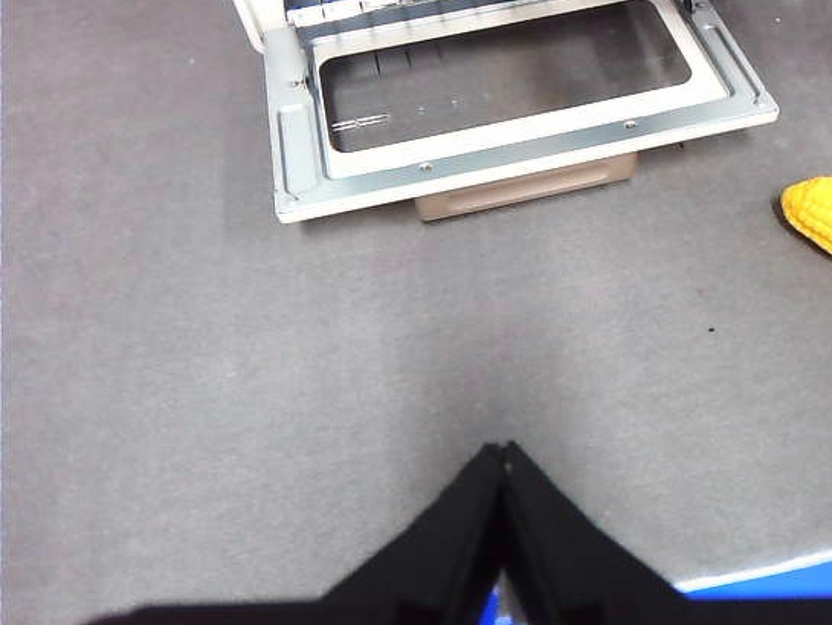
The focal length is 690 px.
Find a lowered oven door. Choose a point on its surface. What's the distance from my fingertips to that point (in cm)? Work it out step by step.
Where the fingertips would meet: at (505, 491), depth ≈ 12.3 cm
Lowered oven door: at (504, 156), depth ≈ 38.9 cm
Forward = object depth − fingertip depth = 38.9 − 12.3 = 26.6 cm
Right of the fingertips ≈ 0.2 cm
Down from the fingertips ≈ -12.4 cm
Straight-line distance = √(forward² + right² + down²) = √(26.6² + 0.2² + (-12.4)²) = 29.3 cm
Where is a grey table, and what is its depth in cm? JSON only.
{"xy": [229, 384], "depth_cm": 38.4}
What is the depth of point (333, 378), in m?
0.38
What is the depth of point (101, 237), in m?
0.44
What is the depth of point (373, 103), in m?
0.48
